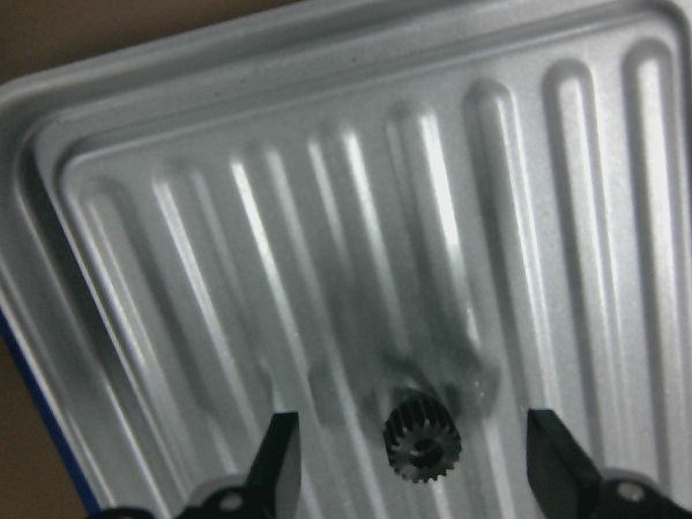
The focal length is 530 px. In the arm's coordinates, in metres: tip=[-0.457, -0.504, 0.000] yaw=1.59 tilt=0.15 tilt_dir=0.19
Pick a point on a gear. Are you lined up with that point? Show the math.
Gear: pixel (422, 437)
Going straight down, the gripper lands at: (412, 438)
Offset right in the image ≈ 0.002 m
Offset up in the image ≈ 0.004 m
Image right, in the arm's axes = (cos(yaw), sin(yaw)) = (cos(1.59), sin(1.59)) = (-0.019, 1.000)
Image up, in the arm's axes = (-sin(yaw), cos(yaw)) = (-1.000, -0.019)
Move = offset right · image right + offset up · image up = 0.002 · (-0.019, 1.000) + 0.004 · (-1.000, -0.019) = (-0.004, 0.002) m
Target = tip + move = (-0.457, -0.504) + (-0.004, 0.002) = (-0.461, -0.502) m
Distance to move = √((-0.004)² + 0.002²) = 0.004 m
Lined up (within 0.02 m)? 0.004 < 0.02, so yes
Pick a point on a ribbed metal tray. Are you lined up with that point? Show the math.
Ribbed metal tray: pixel (434, 178)
Going straight down, the gripper lands at: (412, 438)
Offset right in the image ≈ 0.006 m
Offset up in the image ≈ 0.078 m
Image right, in the arm's axes = (cos(yaw), sin(yaw)) = (cos(1.59), sin(1.59)) = (-0.019, 1.000)
Image up, in the arm's axes = (-sin(yaw), cos(yaw)) = (-1.000, -0.019)
Move = offset right · image right + offset up · image up = 0.006 · (-0.019, 1.000) + 0.078 · (-1.000, -0.019) = (-0.078, 0.005) m
Target = tip + move = (-0.457, -0.504) + (-0.078, 0.005) = (-0.535, -0.499) m
Distance to move = √((-0.078)² + 0.005²) = 0.078 m
Lined up (within 0.02 m)? 0.078 ≥ 0.02, so no
